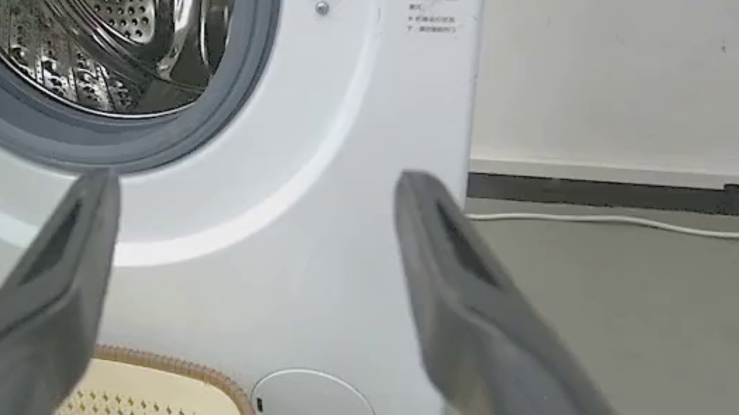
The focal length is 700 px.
Operator: Pick the nearer of the spot at pixel [290, 311] and the spot at pixel [380, 82].
Robot: the spot at pixel [380, 82]
Operator: Given 69 cm, is the spot at pixel [362, 59] nearer the camera than that? (yes/no)
Robot: yes
Operator: Check if the spot at pixel [579, 96] is closer to camera than the spot at pixel [58, 255]. (yes/no)
Robot: no
Operator: The spot at pixel [438, 117] — depth?
Robot: 46.8 cm
Operator: What's the range from the camera to the spot at pixel [534, 251]?
Robot: 102.3 cm
Operator: Quick check: how far is the spot at pixel [362, 59] from the spot at pixel [380, 82]?
Robot: 2.2 cm
